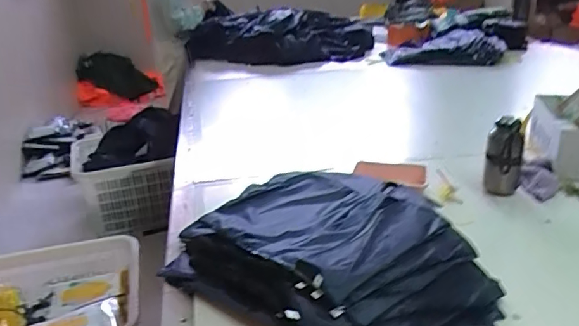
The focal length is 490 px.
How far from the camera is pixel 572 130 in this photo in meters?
1.148

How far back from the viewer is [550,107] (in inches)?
52.94

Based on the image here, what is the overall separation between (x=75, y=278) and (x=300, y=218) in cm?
117.9

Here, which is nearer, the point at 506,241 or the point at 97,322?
the point at 506,241

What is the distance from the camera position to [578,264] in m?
0.848

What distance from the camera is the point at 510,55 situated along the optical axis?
255.0 cm

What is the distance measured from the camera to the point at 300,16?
287.2cm

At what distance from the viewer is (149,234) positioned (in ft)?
8.101

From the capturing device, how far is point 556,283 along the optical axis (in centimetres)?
79.8

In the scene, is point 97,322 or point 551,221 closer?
point 551,221

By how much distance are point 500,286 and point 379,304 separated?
252 mm

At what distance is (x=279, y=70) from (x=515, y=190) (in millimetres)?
1707

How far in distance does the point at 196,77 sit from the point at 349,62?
2.961 ft

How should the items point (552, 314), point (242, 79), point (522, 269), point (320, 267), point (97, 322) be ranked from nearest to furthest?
point (320, 267) → point (552, 314) → point (522, 269) → point (97, 322) → point (242, 79)

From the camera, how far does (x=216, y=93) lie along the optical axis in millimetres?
2170

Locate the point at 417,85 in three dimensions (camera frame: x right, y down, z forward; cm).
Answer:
(66.5, -39.9, 252.3)

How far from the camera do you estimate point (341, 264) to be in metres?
0.660

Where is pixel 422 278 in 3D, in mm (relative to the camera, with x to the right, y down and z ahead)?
(183, 159, 672)

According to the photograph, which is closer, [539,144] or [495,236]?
[495,236]

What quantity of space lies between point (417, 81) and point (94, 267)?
176.2 cm

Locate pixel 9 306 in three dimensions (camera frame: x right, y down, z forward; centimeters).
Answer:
(-89.0, 45.7, 154.8)

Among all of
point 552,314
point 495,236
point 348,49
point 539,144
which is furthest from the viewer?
point 348,49

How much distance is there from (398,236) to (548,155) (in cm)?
65.0
